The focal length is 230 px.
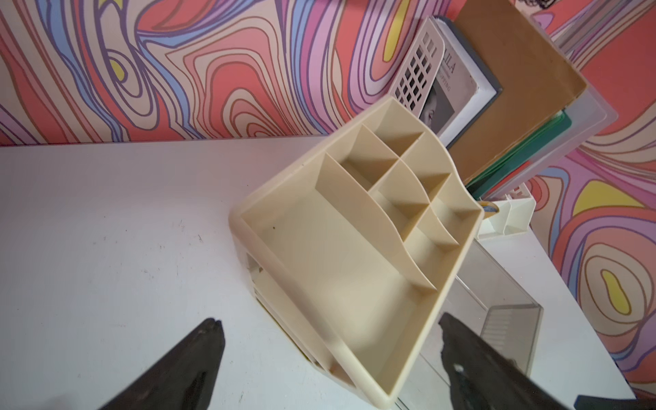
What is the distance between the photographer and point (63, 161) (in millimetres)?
403

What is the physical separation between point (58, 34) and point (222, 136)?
10.06 inches

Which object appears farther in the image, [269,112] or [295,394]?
[269,112]

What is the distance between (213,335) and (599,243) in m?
0.832

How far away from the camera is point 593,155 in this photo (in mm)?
535

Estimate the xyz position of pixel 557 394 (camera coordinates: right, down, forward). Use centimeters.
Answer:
(43.9, 34.8, 43.8)

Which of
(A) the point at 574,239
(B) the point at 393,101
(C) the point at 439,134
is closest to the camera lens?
(B) the point at 393,101

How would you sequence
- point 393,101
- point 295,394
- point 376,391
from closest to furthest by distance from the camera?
1. point 376,391
2. point 393,101
3. point 295,394

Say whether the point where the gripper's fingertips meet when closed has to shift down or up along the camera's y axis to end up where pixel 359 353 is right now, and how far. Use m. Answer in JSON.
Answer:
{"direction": "down", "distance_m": 0.060}

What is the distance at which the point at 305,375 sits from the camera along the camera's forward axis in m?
0.355

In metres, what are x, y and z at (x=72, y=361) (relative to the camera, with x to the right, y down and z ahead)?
(-0.335, 0.196, 0.299)

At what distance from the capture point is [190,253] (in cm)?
38.9

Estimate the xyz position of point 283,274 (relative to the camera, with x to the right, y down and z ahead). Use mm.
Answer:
(-28, 42, 141)

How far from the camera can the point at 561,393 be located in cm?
44.1

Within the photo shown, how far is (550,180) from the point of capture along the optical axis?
614 mm

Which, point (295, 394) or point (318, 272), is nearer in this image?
point (318, 272)

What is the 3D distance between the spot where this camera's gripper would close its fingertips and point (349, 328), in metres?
0.102

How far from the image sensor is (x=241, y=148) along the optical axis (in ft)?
1.665

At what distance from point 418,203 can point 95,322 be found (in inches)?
17.90

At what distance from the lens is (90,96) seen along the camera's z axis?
38.2 centimetres

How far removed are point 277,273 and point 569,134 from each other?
1.535 ft

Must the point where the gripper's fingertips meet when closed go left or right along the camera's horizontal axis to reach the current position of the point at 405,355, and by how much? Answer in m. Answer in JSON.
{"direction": "right", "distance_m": 0.057}

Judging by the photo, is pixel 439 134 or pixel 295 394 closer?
pixel 295 394

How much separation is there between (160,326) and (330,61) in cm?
51.6

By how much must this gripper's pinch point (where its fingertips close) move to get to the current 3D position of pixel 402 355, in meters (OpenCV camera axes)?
(0.055, 0.058, 0.077)

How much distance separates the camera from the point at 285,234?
0.673 ft

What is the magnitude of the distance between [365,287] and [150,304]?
342 millimetres
